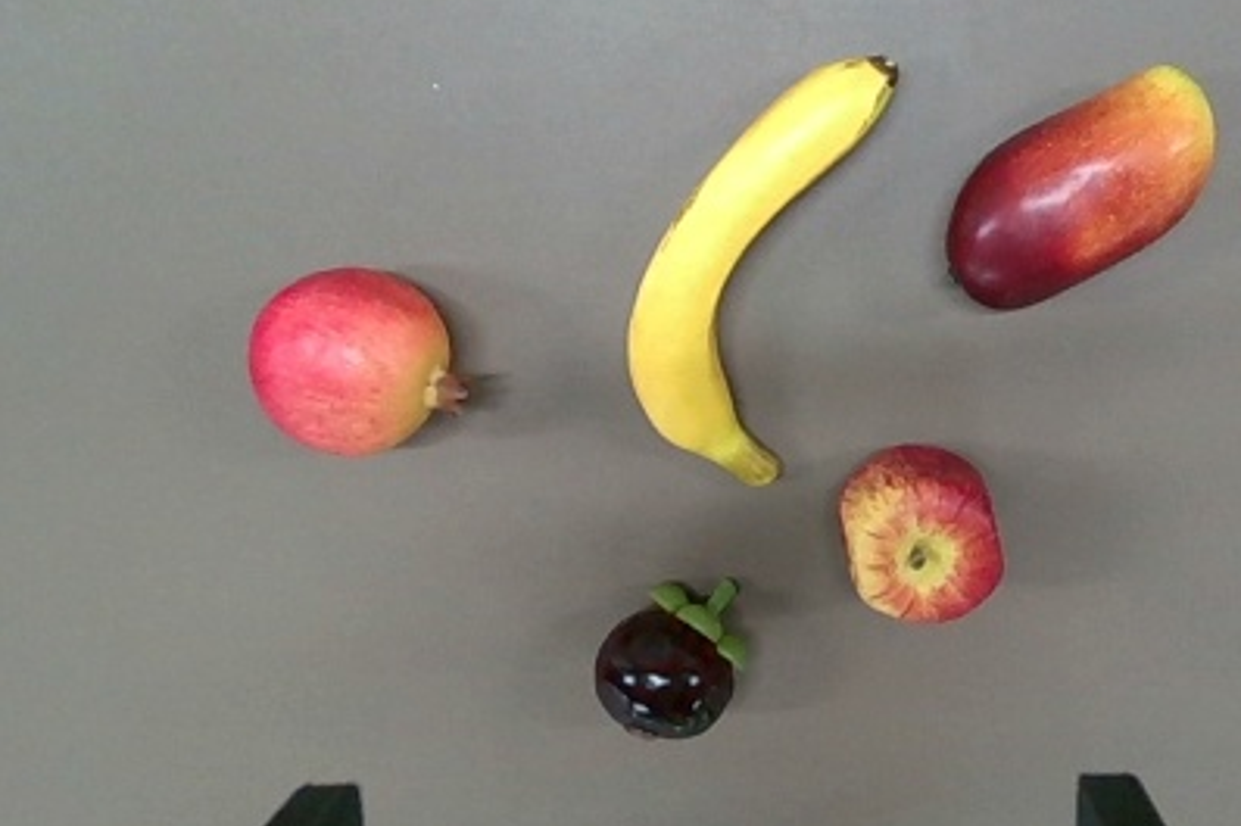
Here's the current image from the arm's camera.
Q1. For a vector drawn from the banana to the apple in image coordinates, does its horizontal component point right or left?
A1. right

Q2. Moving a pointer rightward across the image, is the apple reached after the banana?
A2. yes

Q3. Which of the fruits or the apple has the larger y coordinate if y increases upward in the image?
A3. the apple

